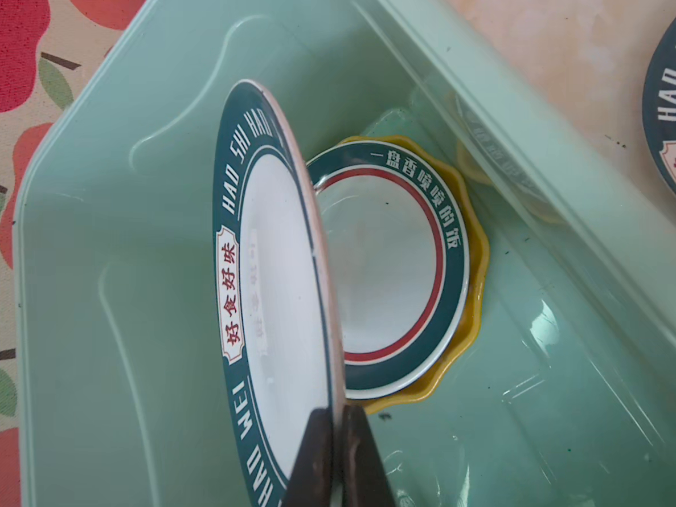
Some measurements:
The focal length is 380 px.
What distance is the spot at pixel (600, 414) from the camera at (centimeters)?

It's about 23.3 centimeters away.

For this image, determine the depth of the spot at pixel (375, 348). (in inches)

Approximately 11.1 inches.

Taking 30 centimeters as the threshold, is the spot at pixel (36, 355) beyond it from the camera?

no

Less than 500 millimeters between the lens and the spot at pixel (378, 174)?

yes

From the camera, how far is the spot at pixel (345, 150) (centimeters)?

30.0 centimeters from the camera.

